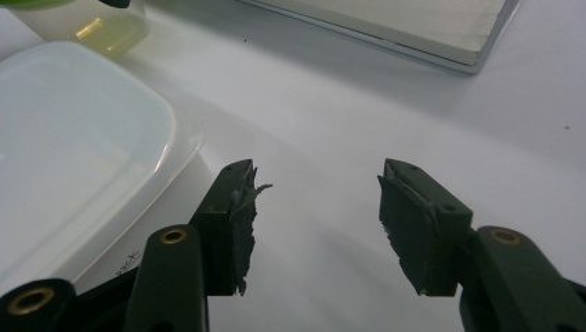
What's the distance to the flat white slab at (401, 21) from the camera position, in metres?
0.200 m
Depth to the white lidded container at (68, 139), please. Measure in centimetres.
20.3 cm
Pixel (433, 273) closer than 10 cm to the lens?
Yes
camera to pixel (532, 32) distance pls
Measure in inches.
7.9 in
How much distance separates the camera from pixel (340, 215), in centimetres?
15.1 cm
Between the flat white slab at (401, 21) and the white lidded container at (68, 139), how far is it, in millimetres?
239 mm
